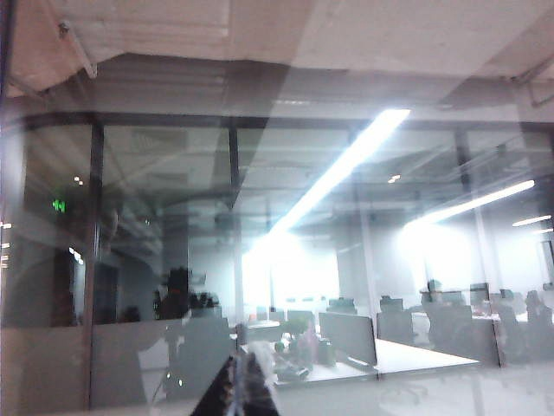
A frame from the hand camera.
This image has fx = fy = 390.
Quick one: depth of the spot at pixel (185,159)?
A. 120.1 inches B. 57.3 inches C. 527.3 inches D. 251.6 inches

A

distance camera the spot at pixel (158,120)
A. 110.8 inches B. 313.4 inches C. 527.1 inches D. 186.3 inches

A

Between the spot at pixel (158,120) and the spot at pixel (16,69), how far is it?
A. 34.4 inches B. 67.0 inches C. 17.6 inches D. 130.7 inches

A

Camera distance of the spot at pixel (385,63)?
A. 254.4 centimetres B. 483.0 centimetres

A

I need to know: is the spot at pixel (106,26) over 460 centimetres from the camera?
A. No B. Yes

A

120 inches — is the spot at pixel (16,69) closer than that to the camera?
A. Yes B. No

A

